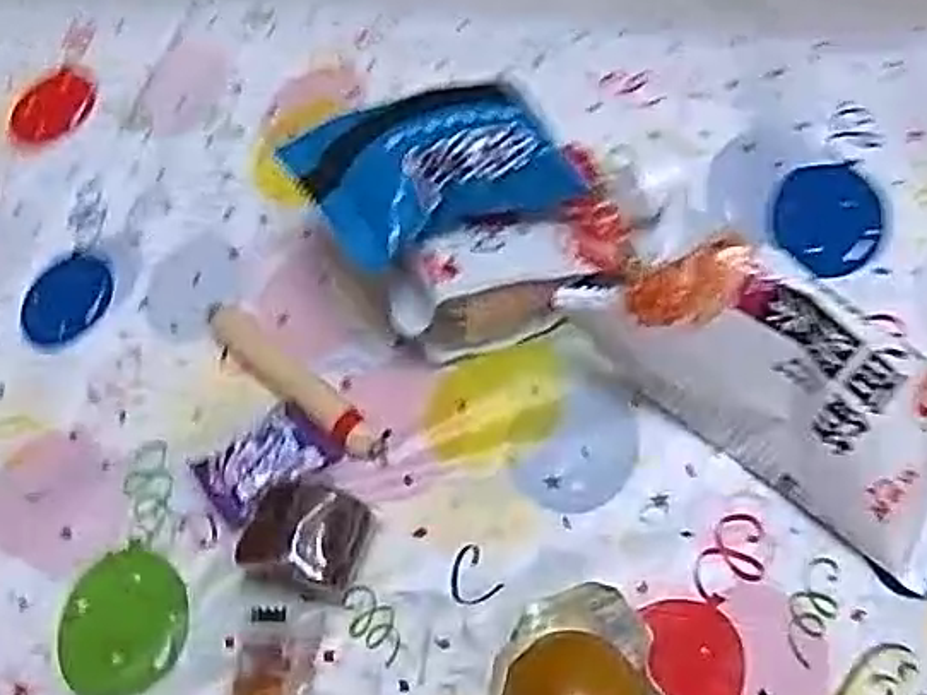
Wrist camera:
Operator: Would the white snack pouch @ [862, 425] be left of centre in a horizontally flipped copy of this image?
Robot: yes
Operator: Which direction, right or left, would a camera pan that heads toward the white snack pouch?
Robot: right
